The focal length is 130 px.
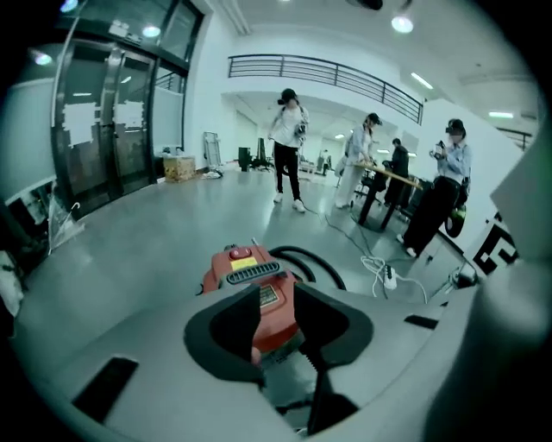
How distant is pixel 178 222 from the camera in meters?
1.115

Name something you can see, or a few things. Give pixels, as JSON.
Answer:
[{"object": "vacuum", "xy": [254, 280]}, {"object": "table", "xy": [397, 177]}]

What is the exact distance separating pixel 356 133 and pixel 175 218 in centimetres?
255.8

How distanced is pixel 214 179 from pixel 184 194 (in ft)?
3.393

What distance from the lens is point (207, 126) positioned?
9.003ft

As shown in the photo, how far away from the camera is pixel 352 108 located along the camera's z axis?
8.699 ft

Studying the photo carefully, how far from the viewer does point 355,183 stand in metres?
1.885

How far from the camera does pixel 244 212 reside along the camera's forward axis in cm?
148.1

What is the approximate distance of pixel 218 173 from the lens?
9.482ft

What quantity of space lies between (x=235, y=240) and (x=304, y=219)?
0.861 m

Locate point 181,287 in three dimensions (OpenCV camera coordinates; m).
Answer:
(-0.544, 0.383, 0.599)

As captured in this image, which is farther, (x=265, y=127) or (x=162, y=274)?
(x=265, y=127)

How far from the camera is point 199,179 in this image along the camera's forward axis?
259.7 centimetres

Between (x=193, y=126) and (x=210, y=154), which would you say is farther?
(x=210, y=154)

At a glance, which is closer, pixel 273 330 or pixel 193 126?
pixel 273 330

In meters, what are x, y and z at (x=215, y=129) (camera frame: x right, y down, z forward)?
(-1.772, -2.621, 3.095)

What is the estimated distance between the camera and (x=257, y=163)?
254.33 inches

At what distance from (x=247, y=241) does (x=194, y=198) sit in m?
1.215
